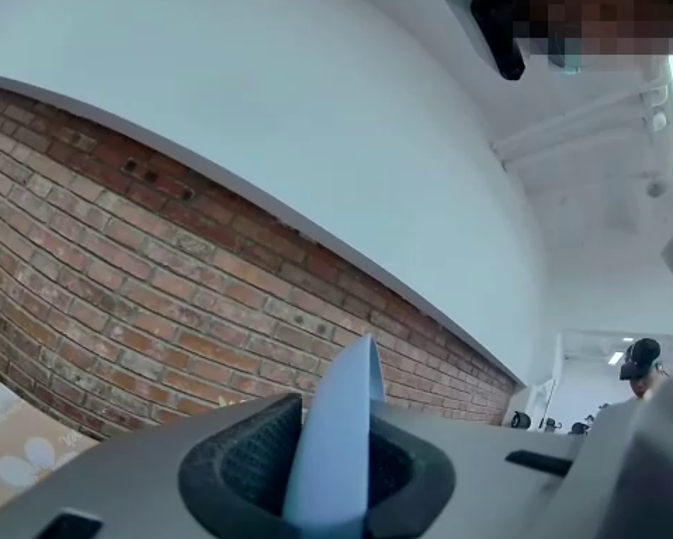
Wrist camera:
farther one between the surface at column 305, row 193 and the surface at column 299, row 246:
The surface at column 299, row 246.
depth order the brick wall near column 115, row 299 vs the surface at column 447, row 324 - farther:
The surface at column 447, row 324.
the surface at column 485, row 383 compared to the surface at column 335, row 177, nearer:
The surface at column 335, row 177.
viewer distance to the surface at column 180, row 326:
46.2 cm.
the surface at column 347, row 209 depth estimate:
58.9 cm.
